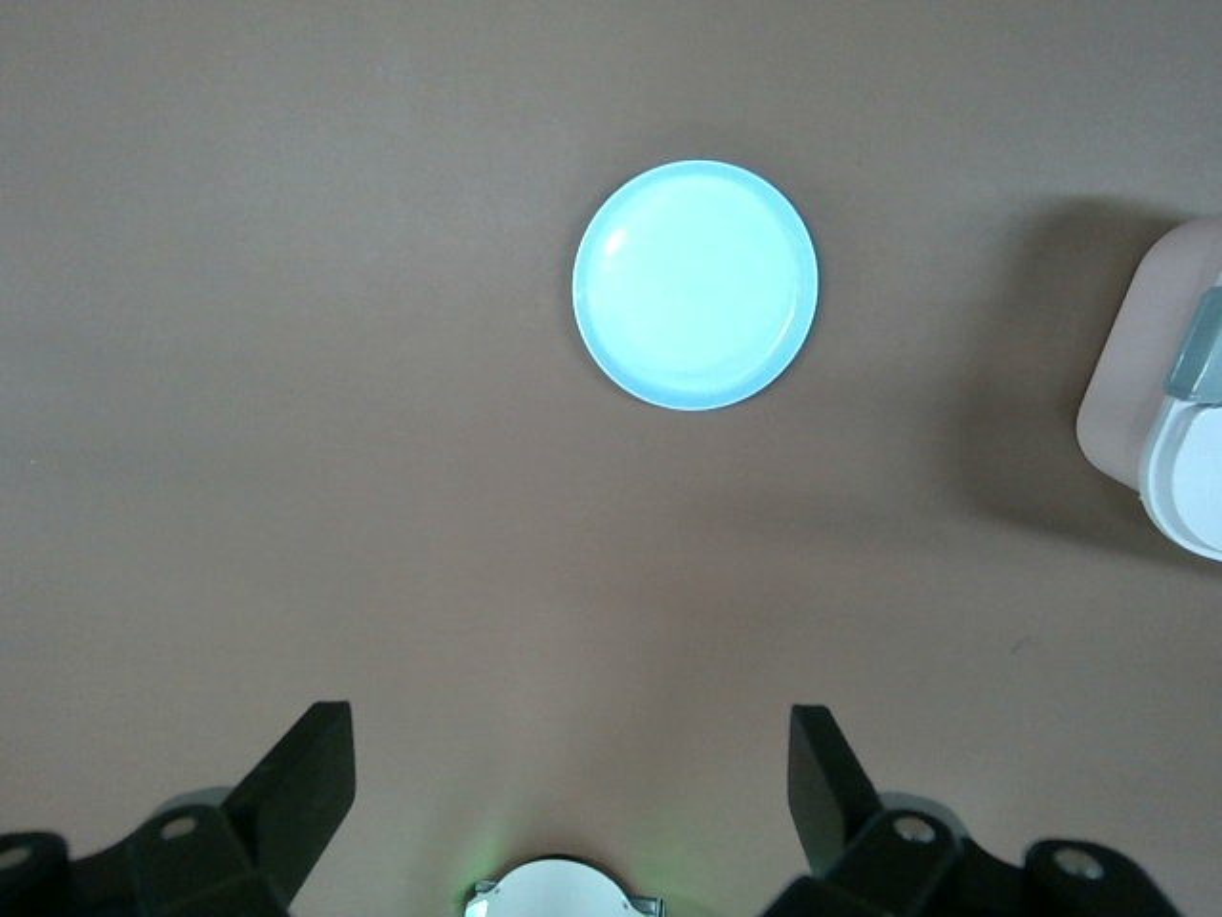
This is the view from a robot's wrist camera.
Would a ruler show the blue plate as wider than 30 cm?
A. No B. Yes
A. No

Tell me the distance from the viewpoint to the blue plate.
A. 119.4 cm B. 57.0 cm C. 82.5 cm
B. 57.0 cm

